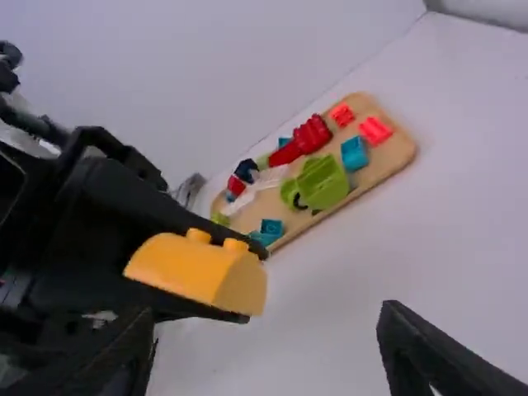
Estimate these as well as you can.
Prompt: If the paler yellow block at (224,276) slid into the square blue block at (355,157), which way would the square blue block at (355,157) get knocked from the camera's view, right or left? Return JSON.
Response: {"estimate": "right"}

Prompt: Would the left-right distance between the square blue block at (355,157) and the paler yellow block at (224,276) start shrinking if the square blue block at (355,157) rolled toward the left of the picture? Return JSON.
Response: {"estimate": "yes"}

